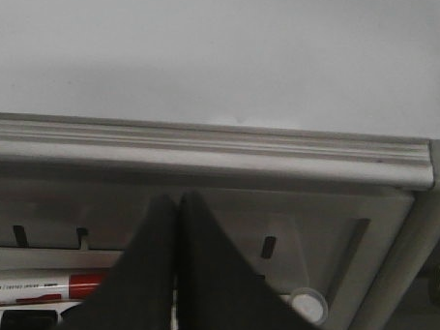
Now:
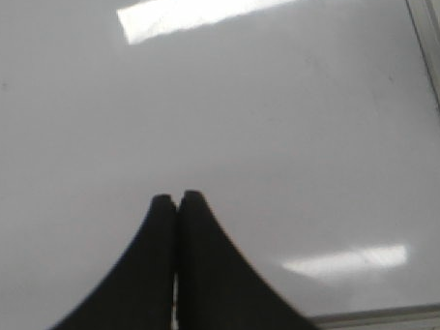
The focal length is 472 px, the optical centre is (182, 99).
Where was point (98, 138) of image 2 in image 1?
out of view
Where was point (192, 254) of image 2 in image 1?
on the gripper
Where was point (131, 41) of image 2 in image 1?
out of view
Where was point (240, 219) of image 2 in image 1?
[185, 6]
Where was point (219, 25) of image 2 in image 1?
out of view
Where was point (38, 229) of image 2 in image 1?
out of view
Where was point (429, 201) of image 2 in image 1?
[412, 26]
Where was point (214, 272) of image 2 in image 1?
on the gripper
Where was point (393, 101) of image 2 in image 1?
out of view
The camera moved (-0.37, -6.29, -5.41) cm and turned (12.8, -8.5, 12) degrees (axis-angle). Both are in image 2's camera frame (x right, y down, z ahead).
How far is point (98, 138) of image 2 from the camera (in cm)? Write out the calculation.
Same point in image 1: out of view, so can't triangulate
Depth by eye ~ 28.9 cm
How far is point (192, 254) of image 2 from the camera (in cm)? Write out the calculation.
Same point in image 1: it moves with the camera, so can't triangulate
Depth by eye ~ 8.5 cm
